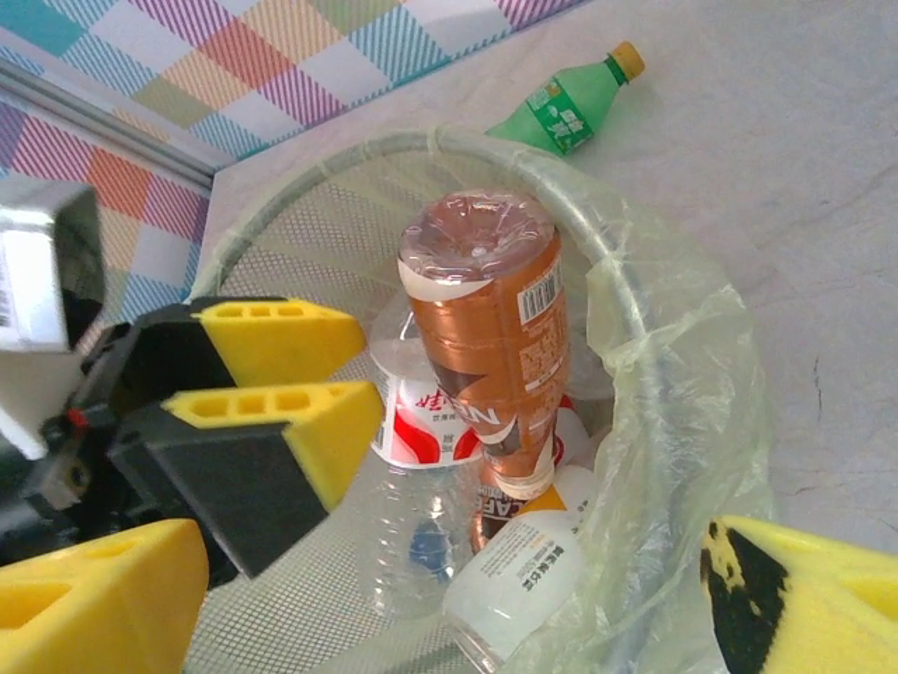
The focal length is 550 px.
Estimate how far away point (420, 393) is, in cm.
27.2
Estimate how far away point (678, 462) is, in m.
0.139
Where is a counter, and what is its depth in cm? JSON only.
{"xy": [785, 169], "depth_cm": 40.2}
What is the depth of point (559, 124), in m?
0.468
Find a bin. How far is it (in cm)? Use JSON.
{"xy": [302, 246], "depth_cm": 29.0}
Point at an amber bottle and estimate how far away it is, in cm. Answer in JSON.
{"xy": [483, 337], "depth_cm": 18.8}
